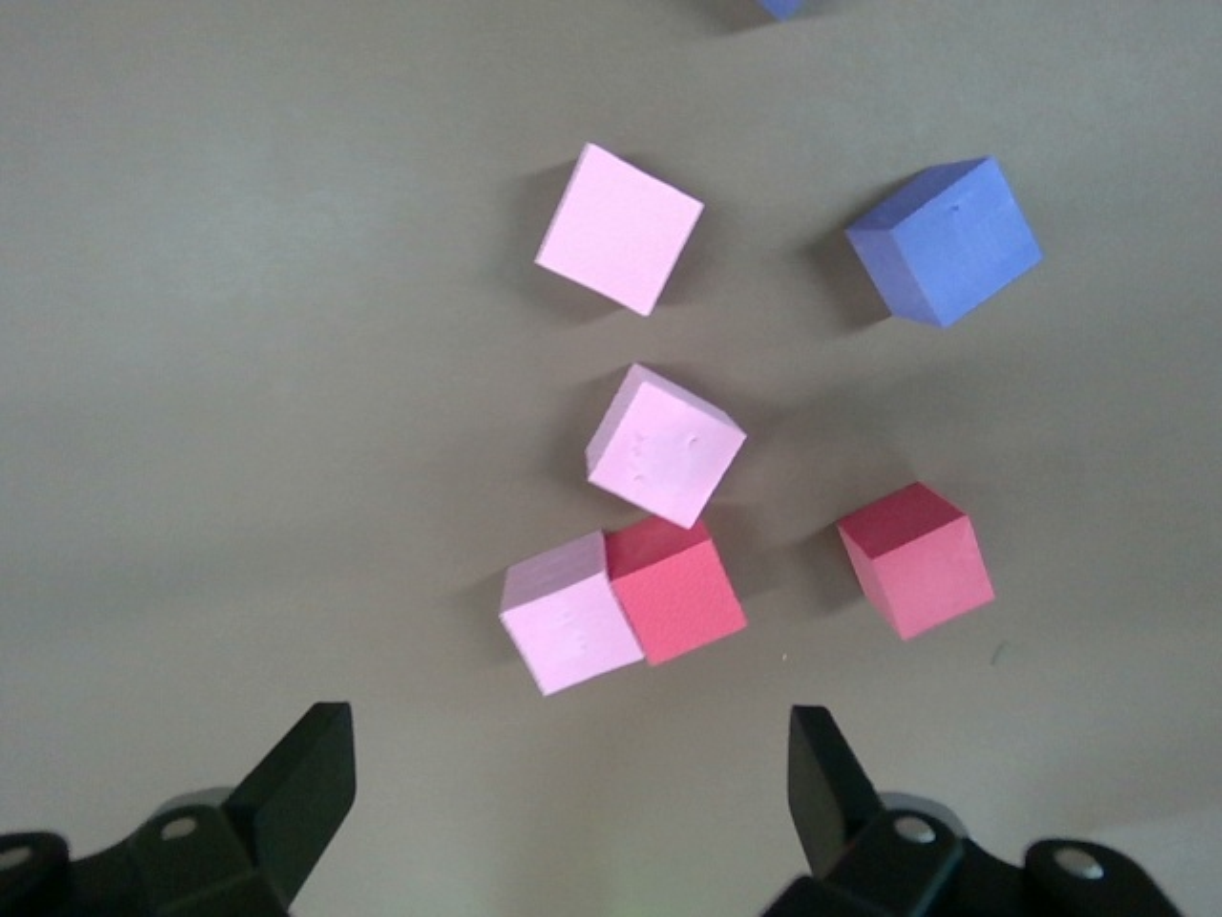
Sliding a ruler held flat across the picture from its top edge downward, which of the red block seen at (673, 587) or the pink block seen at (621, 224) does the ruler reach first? The pink block.
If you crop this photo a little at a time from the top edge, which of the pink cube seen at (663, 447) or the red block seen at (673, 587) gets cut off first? The pink cube.
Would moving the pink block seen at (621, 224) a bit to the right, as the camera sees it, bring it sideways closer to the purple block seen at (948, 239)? Yes.
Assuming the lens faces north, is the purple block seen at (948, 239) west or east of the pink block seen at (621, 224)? East.
